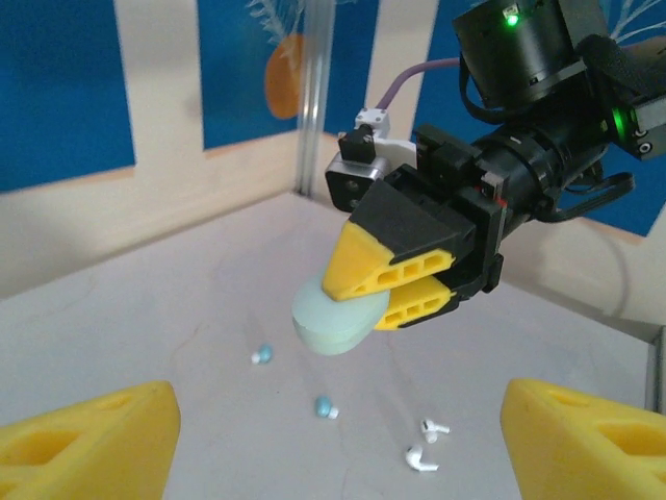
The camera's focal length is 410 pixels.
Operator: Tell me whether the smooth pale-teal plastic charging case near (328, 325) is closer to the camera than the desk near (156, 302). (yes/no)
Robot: Yes
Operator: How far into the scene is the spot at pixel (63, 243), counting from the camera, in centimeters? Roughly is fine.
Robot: ~58 cm
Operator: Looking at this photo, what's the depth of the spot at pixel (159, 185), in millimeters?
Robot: ~674 mm
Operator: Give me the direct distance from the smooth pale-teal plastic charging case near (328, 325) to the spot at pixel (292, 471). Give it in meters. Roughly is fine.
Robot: ~0.24 m
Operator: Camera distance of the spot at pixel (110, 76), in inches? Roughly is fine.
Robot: ~22 in
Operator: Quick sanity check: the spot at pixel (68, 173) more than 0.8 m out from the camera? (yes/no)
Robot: No
